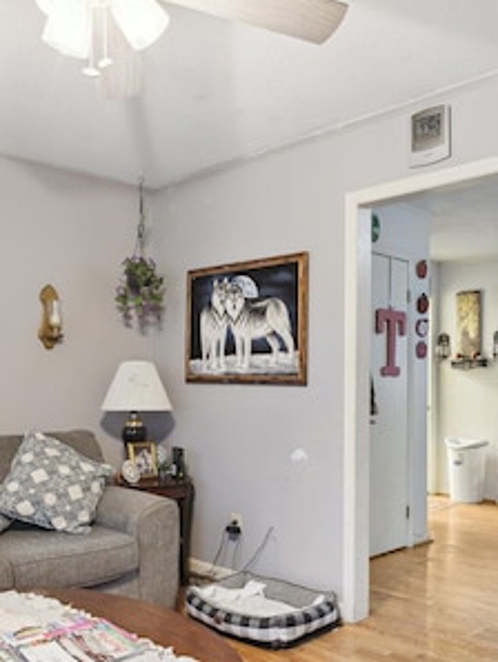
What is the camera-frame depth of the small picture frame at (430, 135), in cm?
297.1
